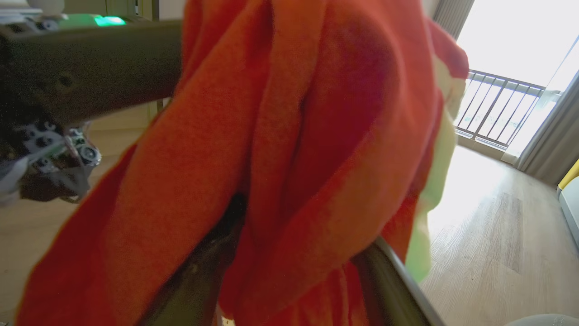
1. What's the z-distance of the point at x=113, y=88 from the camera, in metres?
Roughly 0.117 metres.
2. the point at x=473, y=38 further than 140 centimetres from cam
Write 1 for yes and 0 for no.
1
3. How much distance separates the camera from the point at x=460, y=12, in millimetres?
The camera is 2580 millimetres from the point at x=460, y=12.
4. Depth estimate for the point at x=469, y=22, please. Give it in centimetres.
I'd say 265.9 centimetres.
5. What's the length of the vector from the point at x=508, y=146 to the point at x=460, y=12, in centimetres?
Straight line: 168.6 centimetres.
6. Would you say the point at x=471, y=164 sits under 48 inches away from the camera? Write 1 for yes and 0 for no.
0
